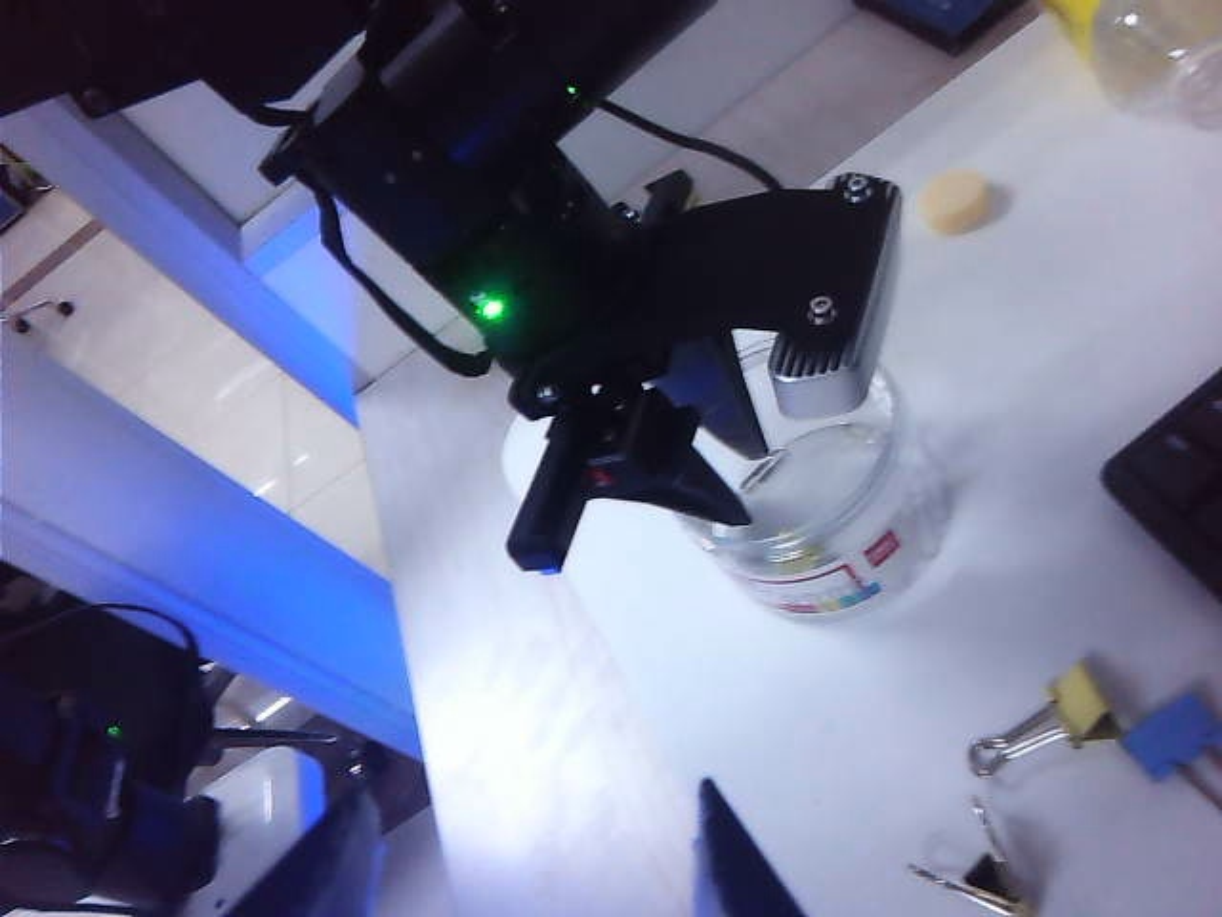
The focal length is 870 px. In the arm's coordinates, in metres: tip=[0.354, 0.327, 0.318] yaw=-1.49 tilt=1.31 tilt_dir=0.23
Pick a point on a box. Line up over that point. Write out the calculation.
Box: pixel (841, 518)
Spot straight below the gripper: below the picture
Gap right in the picture ≈ 0.006 m
Gap up in the picture ≈ 0.151 m
Picture right, in the arm's axes = (cos(yaw), sin(yaw)) = (cos(-1.49), sin(-1.49)) = (0.081, -0.997)
Picture up, in the arm's axes = (-sin(yaw), cos(yaw)) = (0.997, 0.081)
Move = gap right × picture right + gap up × picture up = 0.006 × (0.081, -0.997) + 0.151 × (0.997, 0.081) = (0.151, 0.006) m
New position = tip + move = (0.354, 0.327) + (0.151, 0.006) = (0.505, 0.333) m
Length of the move = √(0.151² + 0.006²) = 0.151 m
Lined up before the move (within 0.02 m)? 0.151 ≥ 0.02, so no
